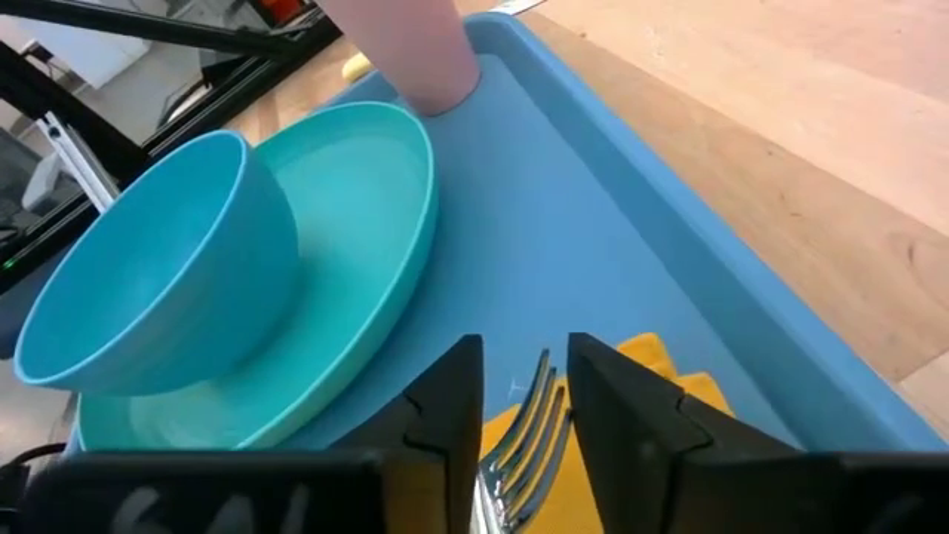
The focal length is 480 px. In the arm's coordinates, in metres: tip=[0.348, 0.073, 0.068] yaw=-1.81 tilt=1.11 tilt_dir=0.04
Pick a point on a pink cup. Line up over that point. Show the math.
Pink cup: pixel (407, 31)
Where the gripper would land: (616, 447)
Offset right in the picture ≈ -0.063 m
Offset up in the picture ≈ 0.235 m
Picture right, in the arm's axes = (cos(yaw), sin(yaw)) = (cos(-1.81), sin(-1.81)) = (-0.237, -0.972)
Picture up, in the arm's axes = (-sin(yaw), cos(yaw)) = (0.972, -0.237)
Move = offset right × picture right + offset up × picture up = -0.063 × (-0.237, -0.972) + 0.235 × (0.972, -0.237) = (0.243, 0.006) m
Goal = tip + move = (0.348, 0.073) + (0.243, 0.006) = (0.591, 0.079) m
Length of the move = √(0.243² + 0.006²) = 0.243 m
Lined up to begin with (within 0.02 m)? 0.243 ≥ 0.02, so no
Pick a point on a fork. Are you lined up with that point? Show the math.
Fork: pixel (519, 466)
Where the gripper would land: (616, 447)
Offset right in the picture ≈ -0.024 m
Offset up in the picture ≈ -0.010 m
Picture right, in the arm's axes = (cos(yaw), sin(yaw)) = (cos(-1.81), sin(-1.81)) = (-0.237, -0.972)
Picture up, in the arm's axes = (-sin(yaw), cos(yaw)) = (0.972, -0.237)
Move = offset right × picture right + offset up × picture up = -0.024 × (-0.237, -0.972) + (-0.010) × (0.972, -0.237) = (-0.004, 0.026) m
Goal = tip + move = (0.348, 0.073) + (-0.004, 0.026) = (0.344, 0.099) m
Length of the move = √((-0.004)² + 0.026²) = 0.026 m
Lined up (within 0.02 m)? 0.026 ≥ 0.02, so no
